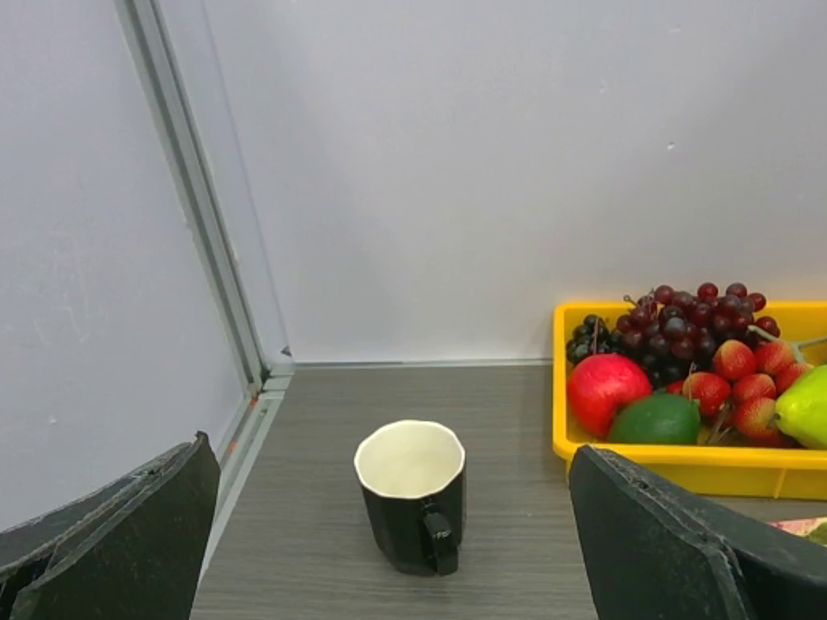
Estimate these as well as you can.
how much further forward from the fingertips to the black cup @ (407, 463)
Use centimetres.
That'd be 19.7 centimetres.

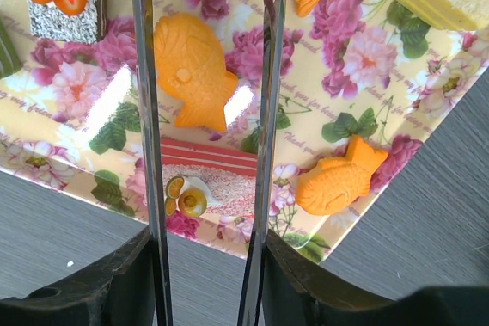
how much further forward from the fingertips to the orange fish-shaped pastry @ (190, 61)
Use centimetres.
That'd be 6.7 centimetres.

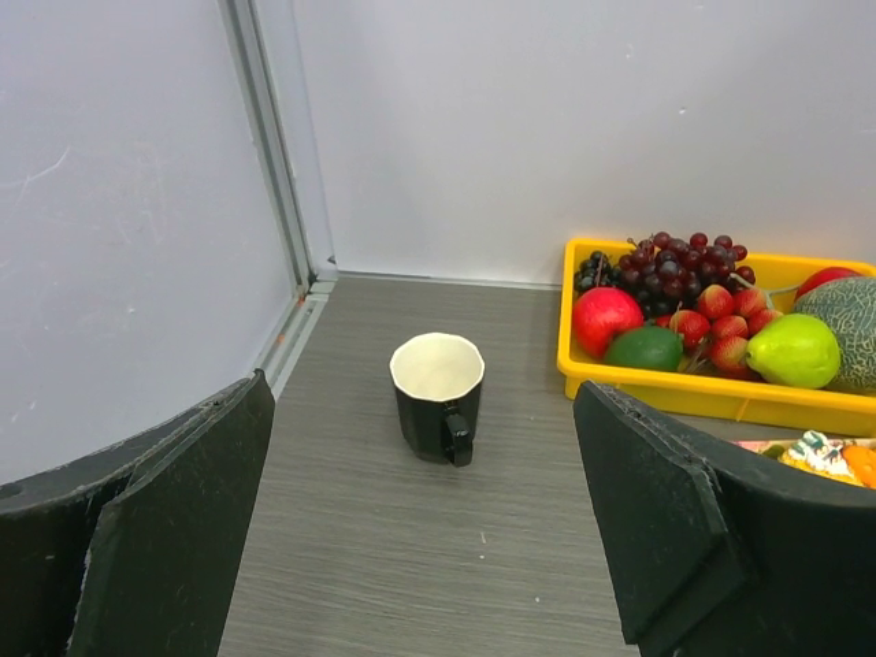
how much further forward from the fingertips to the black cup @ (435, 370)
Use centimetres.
That'd be 21.6 centimetres.

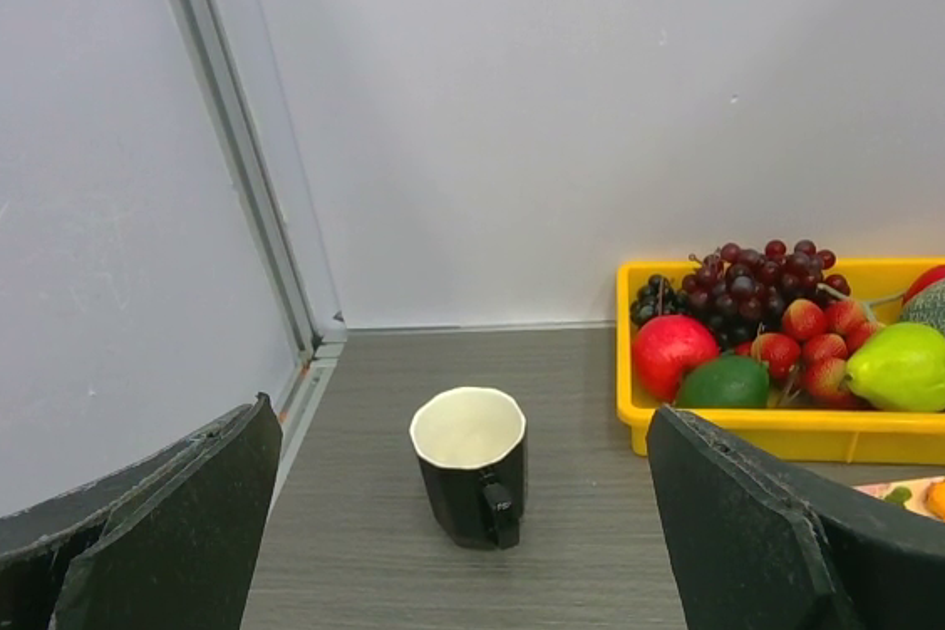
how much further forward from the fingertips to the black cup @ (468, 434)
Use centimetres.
That'd be 19.3 centimetres.

